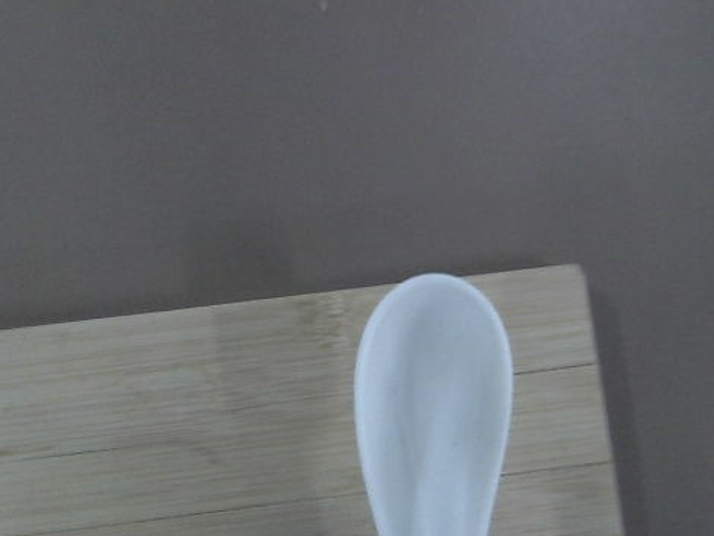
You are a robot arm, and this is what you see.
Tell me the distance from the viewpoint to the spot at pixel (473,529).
0.156 meters
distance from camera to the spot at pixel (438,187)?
0.256 meters
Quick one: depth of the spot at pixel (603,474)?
0.217 meters
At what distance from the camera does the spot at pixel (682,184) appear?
0.254 meters
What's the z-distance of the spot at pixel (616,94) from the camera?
0.263 meters
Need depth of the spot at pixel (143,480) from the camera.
0.218 meters
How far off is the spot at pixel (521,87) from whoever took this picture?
0.265 meters
